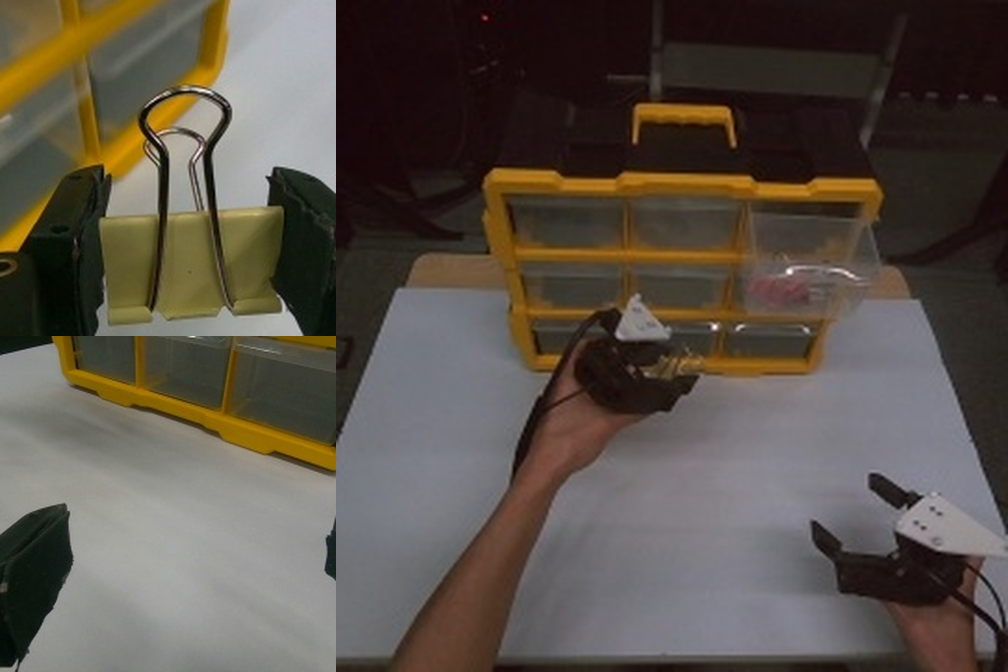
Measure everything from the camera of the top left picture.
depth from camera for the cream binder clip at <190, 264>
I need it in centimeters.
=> The depth is 9.5 cm.
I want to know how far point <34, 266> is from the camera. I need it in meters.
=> Looks like 0.071 m.
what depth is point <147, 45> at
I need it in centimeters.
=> It's 22.0 cm away.
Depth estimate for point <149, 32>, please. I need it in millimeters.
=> Close to 219 mm.
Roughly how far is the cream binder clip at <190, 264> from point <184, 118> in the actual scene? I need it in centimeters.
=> 22.8 cm or so.
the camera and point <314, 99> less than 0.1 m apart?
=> No.
